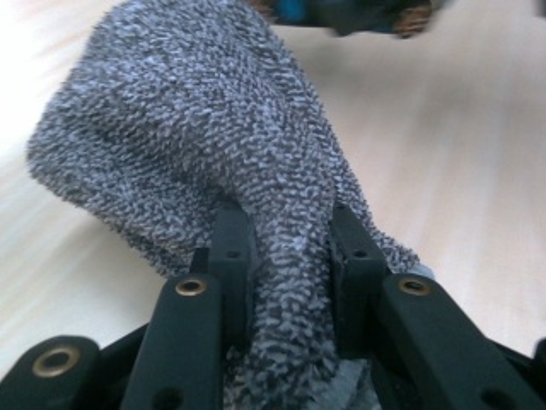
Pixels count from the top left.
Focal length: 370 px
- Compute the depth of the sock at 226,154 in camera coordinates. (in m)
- about 0.089 m
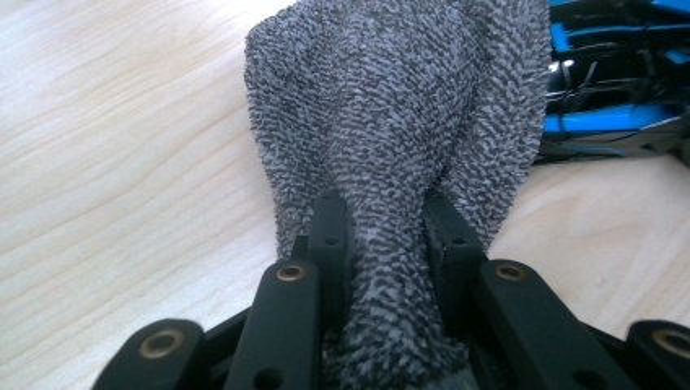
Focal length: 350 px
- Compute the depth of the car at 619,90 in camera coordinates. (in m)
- about 0.116 m
